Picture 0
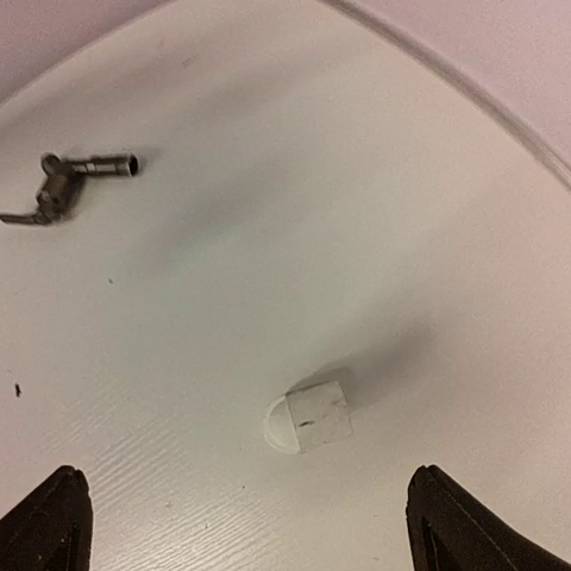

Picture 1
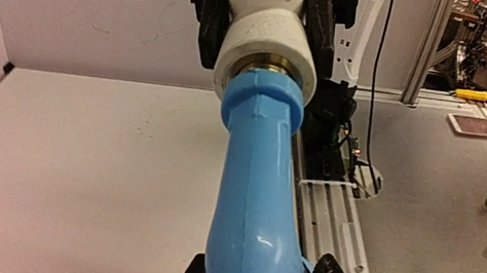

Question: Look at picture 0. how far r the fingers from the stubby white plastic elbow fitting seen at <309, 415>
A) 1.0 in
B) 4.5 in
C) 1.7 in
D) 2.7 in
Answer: B

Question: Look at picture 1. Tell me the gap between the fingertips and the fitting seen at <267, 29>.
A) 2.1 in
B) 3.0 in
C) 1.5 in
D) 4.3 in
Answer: B

